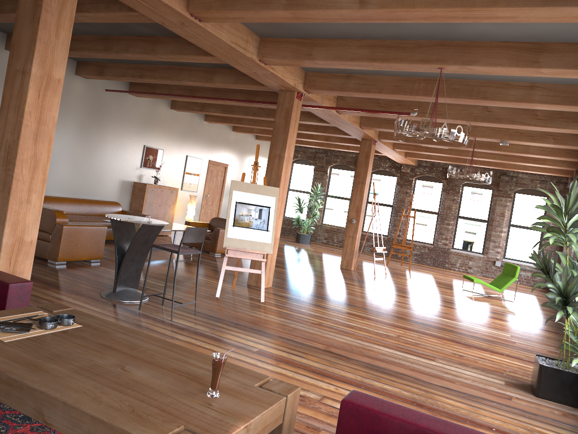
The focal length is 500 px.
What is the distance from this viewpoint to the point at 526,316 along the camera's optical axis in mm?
9307

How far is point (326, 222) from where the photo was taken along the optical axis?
56.9 ft

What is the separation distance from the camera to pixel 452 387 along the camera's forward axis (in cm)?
454

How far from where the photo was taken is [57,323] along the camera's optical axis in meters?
2.77

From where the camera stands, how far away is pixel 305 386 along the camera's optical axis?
398 centimetres

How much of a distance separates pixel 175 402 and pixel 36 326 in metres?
1.11

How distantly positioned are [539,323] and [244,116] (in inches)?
289

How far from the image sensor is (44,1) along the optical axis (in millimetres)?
3735

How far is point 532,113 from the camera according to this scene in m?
7.61

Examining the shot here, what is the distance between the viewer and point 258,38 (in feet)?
20.7

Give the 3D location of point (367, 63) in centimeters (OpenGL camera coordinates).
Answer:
(90, 150, -573)

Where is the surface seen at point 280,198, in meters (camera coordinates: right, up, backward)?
(-0.13, -0.07, -7.78)

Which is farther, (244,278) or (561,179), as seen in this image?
(561,179)

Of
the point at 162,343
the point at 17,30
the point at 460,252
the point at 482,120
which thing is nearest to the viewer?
the point at 162,343

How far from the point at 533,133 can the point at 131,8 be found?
709 centimetres

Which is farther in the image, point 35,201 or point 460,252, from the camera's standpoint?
point 460,252

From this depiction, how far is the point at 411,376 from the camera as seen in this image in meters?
4.67

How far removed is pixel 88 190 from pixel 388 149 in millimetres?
7266

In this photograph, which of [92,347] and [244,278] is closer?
[92,347]

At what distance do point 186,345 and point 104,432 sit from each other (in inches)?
107

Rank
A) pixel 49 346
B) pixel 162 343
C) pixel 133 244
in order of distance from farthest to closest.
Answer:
1. pixel 133 244
2. pixel 162 343
3. pixel 49 346

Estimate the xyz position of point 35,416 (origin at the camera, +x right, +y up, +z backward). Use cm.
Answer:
(-101, -88, -199)

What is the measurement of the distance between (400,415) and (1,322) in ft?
6.73
